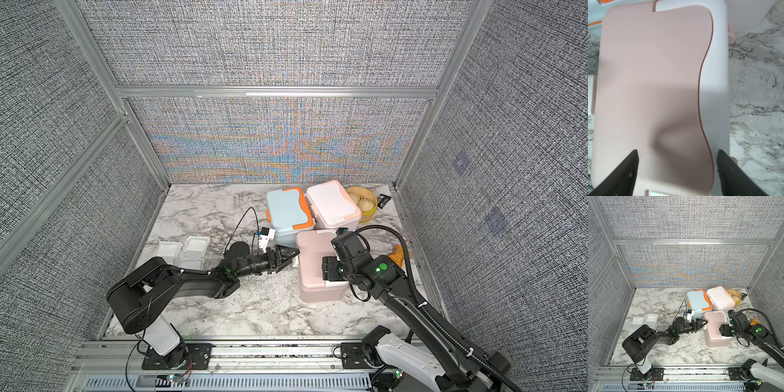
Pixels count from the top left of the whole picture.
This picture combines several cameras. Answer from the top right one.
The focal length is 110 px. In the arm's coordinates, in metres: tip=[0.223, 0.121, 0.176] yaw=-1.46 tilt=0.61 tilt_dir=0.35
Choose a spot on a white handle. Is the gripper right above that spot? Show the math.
White handle: at (590, 95)
Spot straight below the gripper: (680, 152)
Gap right in the picture ≈ -0.116 m
Gap up in the picture ≈ 0.054 m
Picture right, in the arm's axes = (cos(yaw), sin(yaw)) = (cos(-1.46), sin(-1.46)) = (0.111, -0.994)
Picture up, in the arm's axes = (-sin(yaw), cos(yaw)) = (0.994, 0.111)
Move = gap right · picture right + gap up · picture up = -0.116 · (0.111, -0.994) + 0.054 · (0.994, 0.111) = (0.041, 0.121) m
New position = tip + move = (0.223, 0.121) + (0.041, 0.121) = (0.264, 0.242) m
Distance to move = √(0.041² + 0.121²) = 0.128 m
Lined up (within 0.02 m)? 0.128 ≥ 0.02, so no
